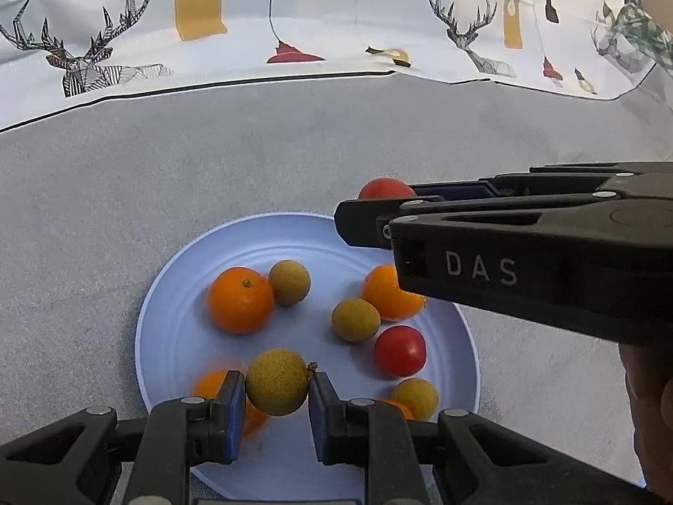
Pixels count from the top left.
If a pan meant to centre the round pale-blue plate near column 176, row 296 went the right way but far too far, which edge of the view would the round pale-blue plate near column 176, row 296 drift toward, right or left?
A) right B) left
A)
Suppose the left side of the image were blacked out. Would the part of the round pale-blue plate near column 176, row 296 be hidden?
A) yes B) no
A)
